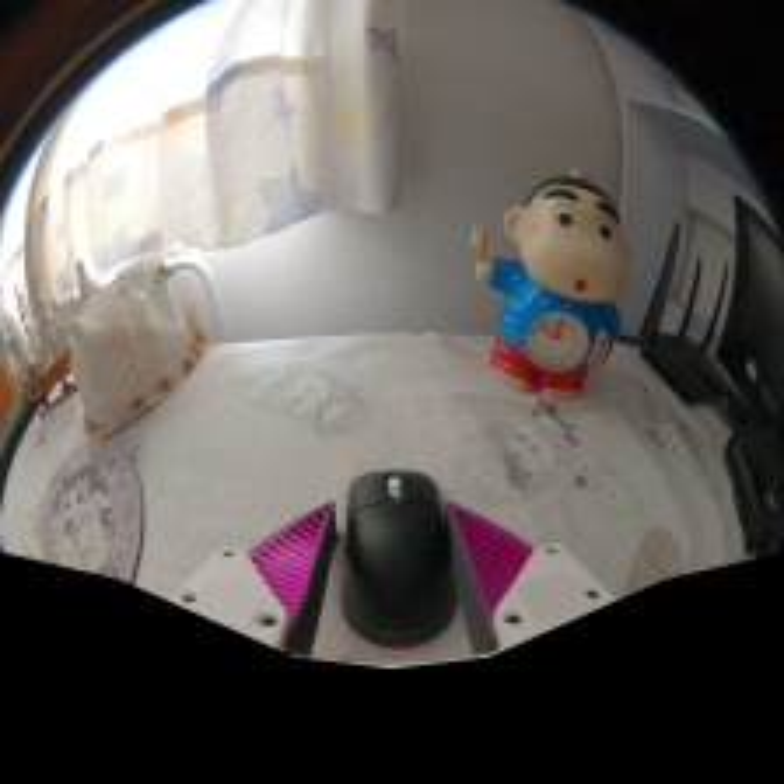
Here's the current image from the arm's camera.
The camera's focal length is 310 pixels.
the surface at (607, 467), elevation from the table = 0 cm
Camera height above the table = 20 cm
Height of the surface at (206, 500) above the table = 0 cm
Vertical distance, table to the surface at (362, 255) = 3 cm
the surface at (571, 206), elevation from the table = 19 cm
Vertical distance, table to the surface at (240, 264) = 3 cm
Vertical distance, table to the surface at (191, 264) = 7 cm
